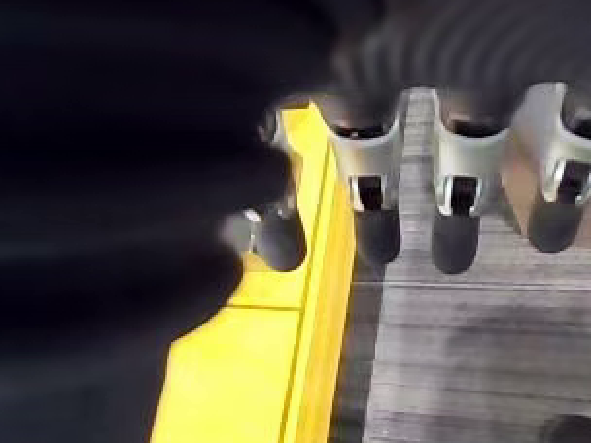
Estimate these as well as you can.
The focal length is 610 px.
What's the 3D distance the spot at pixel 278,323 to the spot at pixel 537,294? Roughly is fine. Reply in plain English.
Measured in 3D, the distance from the spot at pixel 278,323 to the spot at pixel 537,294 is 0.31 m.

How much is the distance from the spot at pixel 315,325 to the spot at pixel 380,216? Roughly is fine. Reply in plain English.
distance from the spot at pixel 315,325 to the spot at pixel 380,216 is roughly 0.24 m

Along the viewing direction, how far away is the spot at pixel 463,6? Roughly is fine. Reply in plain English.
The spot at pixel 463,6 appears at a camera distance of 0.08 m.

